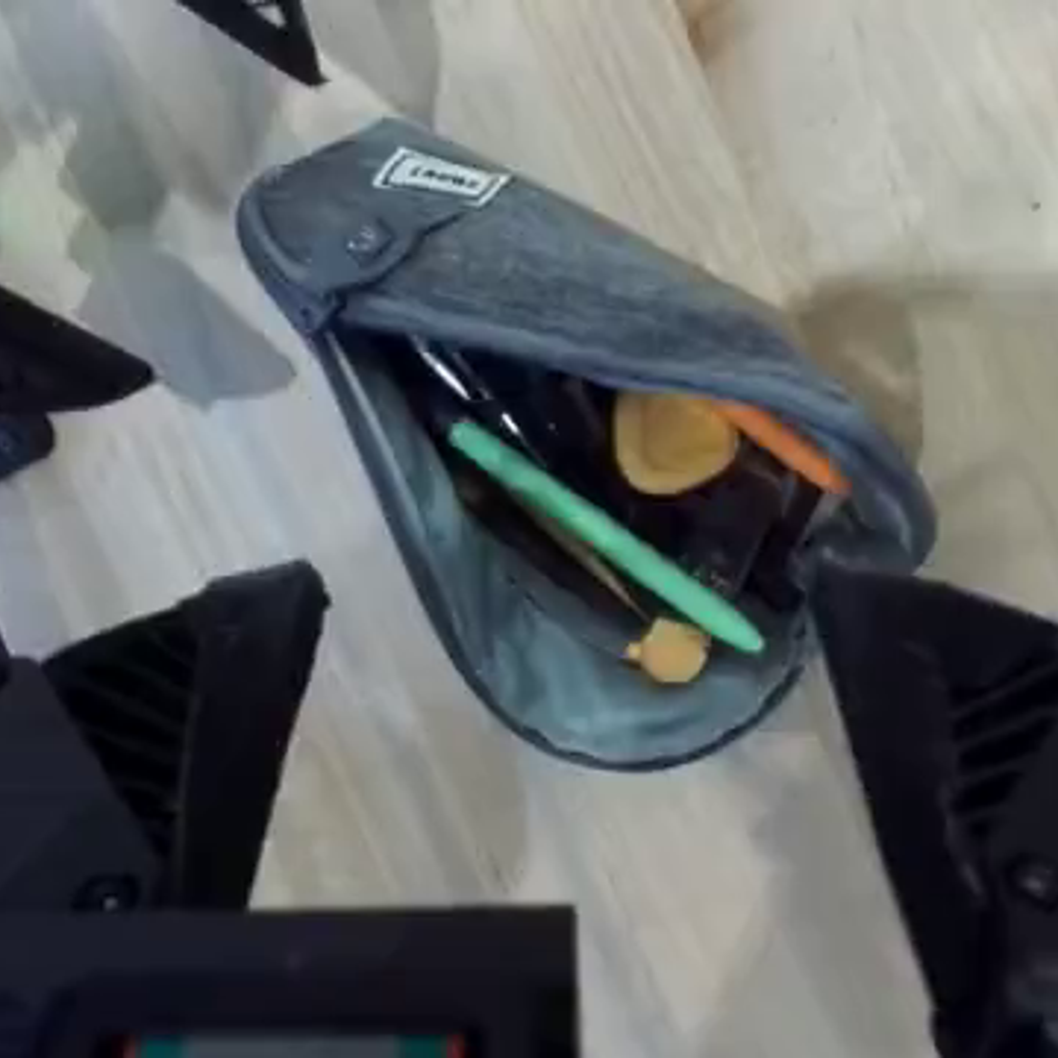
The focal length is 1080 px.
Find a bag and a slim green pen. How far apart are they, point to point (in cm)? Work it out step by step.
Bag: at (407, 239), depth ≈ 29.4 cm
Slim green pen: at (524, 480), depth ≈ 32.3 cm
Offset in the image plane ≈ 7.2 cm
Depth offset = 32.3 - 29.4 = 2.9 cm
Distance = √(offset in the image plane² + depth offset²) = √(7.2² + 2.9²) = 7.8 cm
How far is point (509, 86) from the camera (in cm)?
35.6
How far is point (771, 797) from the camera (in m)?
0.379
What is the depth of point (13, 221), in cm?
42.0
